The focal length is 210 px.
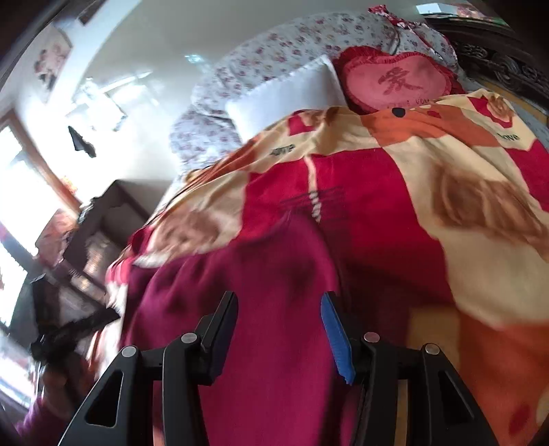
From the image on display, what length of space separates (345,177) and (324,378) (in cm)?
25.3

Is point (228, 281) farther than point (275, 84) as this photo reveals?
No

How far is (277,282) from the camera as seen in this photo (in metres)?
0.164

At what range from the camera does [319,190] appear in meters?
0.295

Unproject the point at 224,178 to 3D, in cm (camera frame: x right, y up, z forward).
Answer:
(-10.0, 12.8, 39.5)

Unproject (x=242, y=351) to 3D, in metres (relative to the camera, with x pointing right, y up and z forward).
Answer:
(-0.027, -0.087, 0.153)

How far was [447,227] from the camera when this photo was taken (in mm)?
165

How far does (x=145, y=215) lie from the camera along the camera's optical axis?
5.514 ft

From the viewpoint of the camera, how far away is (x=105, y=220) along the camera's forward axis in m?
1.709

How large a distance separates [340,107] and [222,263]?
425 millimetres

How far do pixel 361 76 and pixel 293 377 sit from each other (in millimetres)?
749

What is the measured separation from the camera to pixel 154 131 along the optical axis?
106.4 cm

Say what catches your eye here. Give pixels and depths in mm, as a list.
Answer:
- pink heart pillow [395,82]: 406 mm

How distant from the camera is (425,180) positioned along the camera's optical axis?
0.203 metres

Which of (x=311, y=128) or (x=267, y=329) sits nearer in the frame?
(x=267, y=329)

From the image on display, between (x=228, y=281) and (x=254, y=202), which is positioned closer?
(x=228, y=281)

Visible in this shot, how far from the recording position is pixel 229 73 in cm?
60.3

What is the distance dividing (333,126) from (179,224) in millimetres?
355
